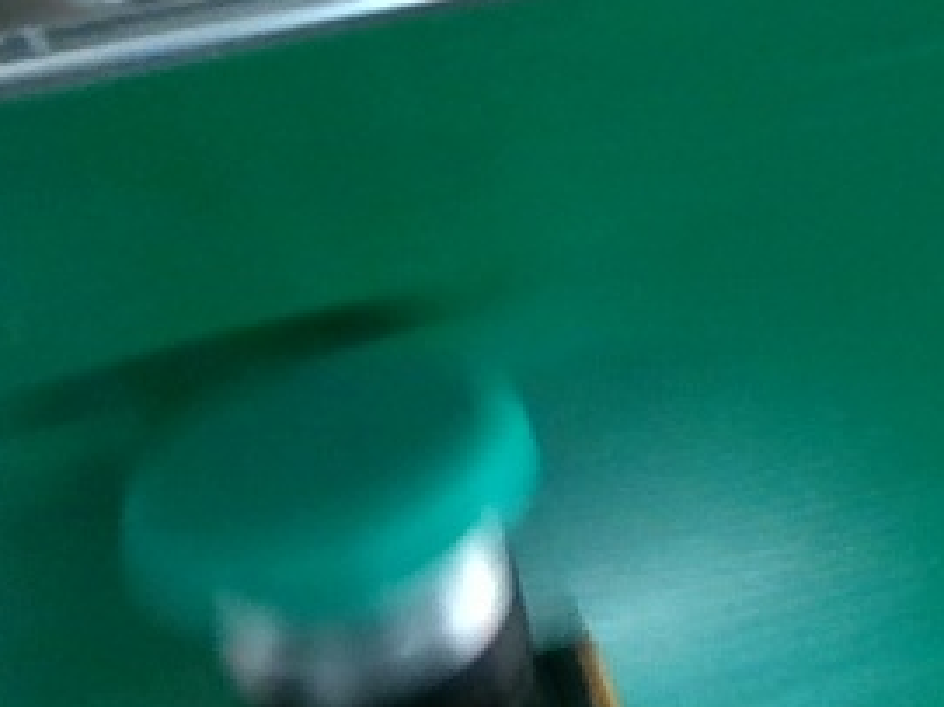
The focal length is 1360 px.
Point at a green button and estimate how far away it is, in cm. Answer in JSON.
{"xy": [336, 496], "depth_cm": 12.7}
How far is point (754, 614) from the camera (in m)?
0.196
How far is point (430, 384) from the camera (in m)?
0.145
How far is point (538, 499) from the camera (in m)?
0.170
